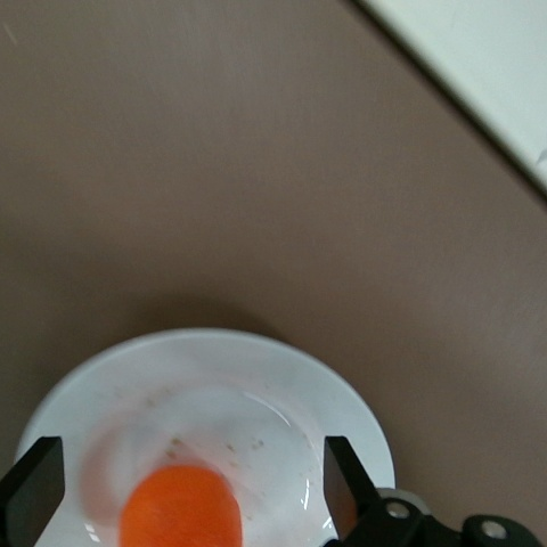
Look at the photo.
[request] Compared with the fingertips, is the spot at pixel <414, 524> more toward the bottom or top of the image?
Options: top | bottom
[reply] bottom
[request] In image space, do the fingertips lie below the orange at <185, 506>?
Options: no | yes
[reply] no
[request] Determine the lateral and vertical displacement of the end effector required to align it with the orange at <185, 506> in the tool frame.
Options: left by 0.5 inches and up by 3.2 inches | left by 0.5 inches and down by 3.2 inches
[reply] left by 0.5 inches and down by 3.2 inches
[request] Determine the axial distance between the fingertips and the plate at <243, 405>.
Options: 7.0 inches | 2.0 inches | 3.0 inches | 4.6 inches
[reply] 4.6 inches
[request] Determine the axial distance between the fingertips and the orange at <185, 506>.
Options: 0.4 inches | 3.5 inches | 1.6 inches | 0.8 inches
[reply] 3.5 inches
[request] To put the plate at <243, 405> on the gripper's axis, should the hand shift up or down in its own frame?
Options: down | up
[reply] down
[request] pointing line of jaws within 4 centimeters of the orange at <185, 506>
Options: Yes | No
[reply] No
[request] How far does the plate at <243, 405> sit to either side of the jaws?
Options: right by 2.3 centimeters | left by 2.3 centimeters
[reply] right by 2.3 centimeters
